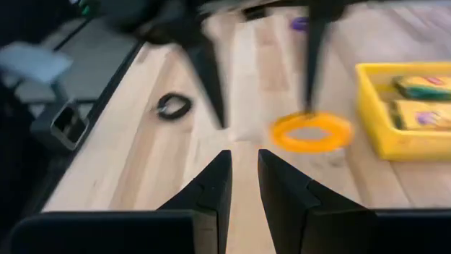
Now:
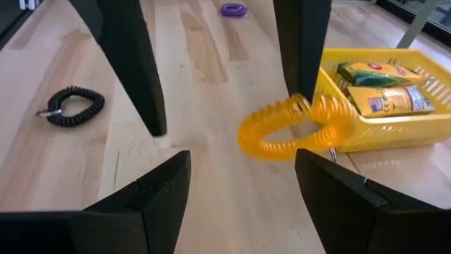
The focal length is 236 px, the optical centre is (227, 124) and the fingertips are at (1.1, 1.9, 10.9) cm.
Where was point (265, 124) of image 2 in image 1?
[282, 128]
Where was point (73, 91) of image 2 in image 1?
[174, 95]
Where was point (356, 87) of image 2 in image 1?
[406, 100]
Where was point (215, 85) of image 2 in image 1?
[277, 92]
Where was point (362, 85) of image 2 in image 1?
[415, 99]
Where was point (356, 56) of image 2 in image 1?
[414, 70]
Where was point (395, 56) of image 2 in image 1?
out of view
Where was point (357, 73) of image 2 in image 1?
[410, 87]
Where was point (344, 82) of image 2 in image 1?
[397, 95]
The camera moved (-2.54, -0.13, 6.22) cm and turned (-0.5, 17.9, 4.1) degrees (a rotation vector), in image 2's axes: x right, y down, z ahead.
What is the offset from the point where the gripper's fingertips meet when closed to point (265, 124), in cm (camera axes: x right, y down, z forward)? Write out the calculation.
In image 1: (282, 128)
Lens distortion: small
With the camera's turn undone = (282, 128) rotated by (0.5, -17.9, -4.1) degrees = (207, 125)
Parallax in x = 207 - 265 = -58 px
Pixels from centre = 207 - 227 = -20 px
Depth = (focal length * move right - pixels from centre * move ahead) / parallax = (236 * (-2.54) - (-20) * 6.22) / (-58) = (-599.44 - (-124.4)) / (-58) = -475.04 / (-58) = 8.2 cm
Right of the camera = (x - centre x) * depth / focal length = (265 - 227) * 8.2 / 236 = 1.3 cm
Down from the camera = (y - centre y) * depth / focal length = (124 - 124) * 8.2 / 236 = 0.0 cm
From the fingertips = (right, down, depth) - fingertips = (1.3, 0.0, 8.2) - (1.1, 1.9, 10.9) = (0.2, -1.9, -2.7) cm
Would the fingertips close on that exact spot? no
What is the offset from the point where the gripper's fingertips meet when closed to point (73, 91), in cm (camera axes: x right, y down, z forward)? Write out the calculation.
In image 1: (174, 95)
Lens distortion: small, but there's too little parallax to triangulate reliably
Depth by eye ≈ 23.6 cm
Right of the camera ≈ -15.6 cm
Down from the camera ≈ -3.3 cm
From the fingertips = (right, down, depth) - fingertips = (-15.6, -3.3, 23.6) - (1.1, 1.9, 10.9) = (-16.7, -5.2, 12.7) cm
Would the fingertips close on that exact spot? no
